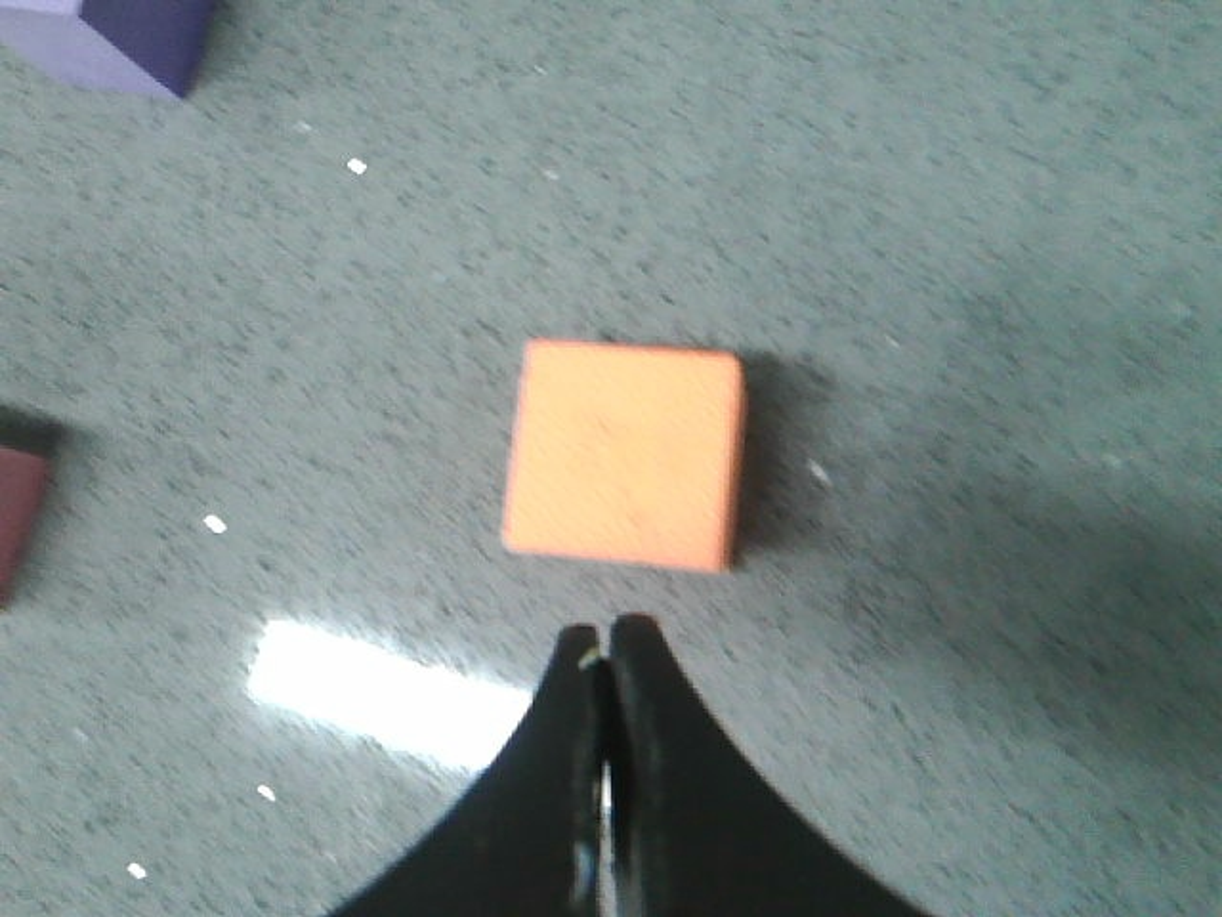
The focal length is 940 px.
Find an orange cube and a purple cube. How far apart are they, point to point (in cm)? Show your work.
Orange cube: at (625, 455), depth ~ 25.3 cm
Purple cube: at (115, 39), depth ~ 32.9 cm
Difference in the image plane ~ 22.6 cm
Depth difference = 32.9 - 25.3 = 7.6 cm
Total distance = sqrt(difference in the image plane**2 + depth difference**2) = sqrt(22.6**2 + 7.6**2) = 23.8 cm
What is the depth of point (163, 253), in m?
0.360
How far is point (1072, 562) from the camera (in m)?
0.286
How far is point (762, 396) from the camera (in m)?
0.311
